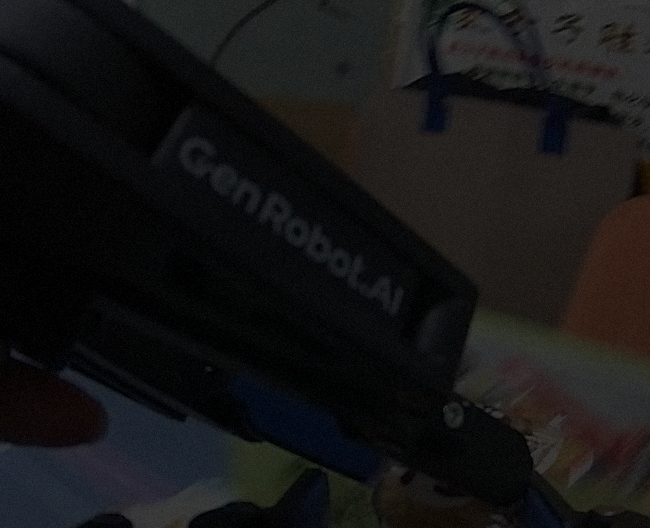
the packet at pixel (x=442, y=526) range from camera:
13.5 centimeters
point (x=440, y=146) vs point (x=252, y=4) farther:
point (x=252, y=4)
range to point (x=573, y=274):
82.1 centimeters
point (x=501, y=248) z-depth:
86.2 centimeters
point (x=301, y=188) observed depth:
7.4 centimeters
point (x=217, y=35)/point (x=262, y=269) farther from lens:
point (x=217, y=35)
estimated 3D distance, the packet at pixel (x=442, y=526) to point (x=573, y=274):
76.3 centimeters
